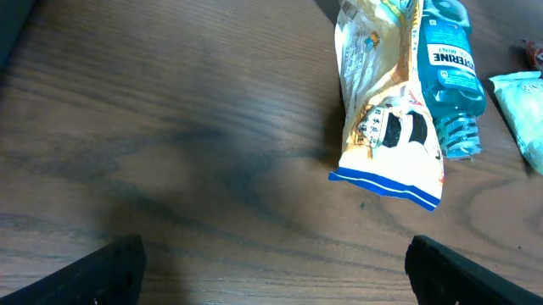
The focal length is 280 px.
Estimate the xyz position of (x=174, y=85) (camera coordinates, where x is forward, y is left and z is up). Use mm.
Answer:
(198, 71, 49)

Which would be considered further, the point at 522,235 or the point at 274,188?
the point at 522,235

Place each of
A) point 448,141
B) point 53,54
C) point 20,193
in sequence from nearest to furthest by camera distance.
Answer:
1. point 20,193
2. point 53,54
3. point 448,141

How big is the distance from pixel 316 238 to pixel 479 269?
0.448 ft

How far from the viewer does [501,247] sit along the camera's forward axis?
25.3cm

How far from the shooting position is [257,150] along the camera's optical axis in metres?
0.203

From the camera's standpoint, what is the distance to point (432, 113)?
25.0 cm

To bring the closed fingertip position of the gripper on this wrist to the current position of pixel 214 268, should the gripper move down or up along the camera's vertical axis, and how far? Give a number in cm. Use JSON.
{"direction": "down", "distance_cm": 3.8}

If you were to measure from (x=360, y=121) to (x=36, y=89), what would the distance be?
7.84 inches

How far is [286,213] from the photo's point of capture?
0.196 m

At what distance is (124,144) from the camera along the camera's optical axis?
0.175 m

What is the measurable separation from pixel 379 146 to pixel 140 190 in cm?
14.9

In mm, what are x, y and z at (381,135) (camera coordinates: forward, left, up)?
(163, -64, 11)

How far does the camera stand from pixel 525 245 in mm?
263

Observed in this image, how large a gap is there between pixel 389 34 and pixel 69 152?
22.8cm

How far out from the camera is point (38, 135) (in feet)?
0.529

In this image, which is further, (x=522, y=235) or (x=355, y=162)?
(x=522, y=235)

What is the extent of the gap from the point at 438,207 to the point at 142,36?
28.0 cm

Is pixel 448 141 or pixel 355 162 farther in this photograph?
pixel 448 141

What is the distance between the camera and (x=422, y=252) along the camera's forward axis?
85 millimetres

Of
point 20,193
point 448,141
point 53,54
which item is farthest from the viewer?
point 448,141

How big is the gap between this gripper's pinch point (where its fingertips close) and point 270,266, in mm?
96

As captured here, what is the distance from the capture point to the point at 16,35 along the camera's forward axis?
17.3 centimetres

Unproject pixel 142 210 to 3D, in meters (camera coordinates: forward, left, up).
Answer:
(0.167, 0.080, -0.035)

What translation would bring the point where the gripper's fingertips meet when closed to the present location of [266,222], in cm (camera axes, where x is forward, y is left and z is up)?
(9.4, 0.4, -1.4)

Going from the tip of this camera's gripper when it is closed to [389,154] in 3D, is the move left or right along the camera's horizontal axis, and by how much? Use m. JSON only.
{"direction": "right", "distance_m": 0.074}

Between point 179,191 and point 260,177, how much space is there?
0.181 ft
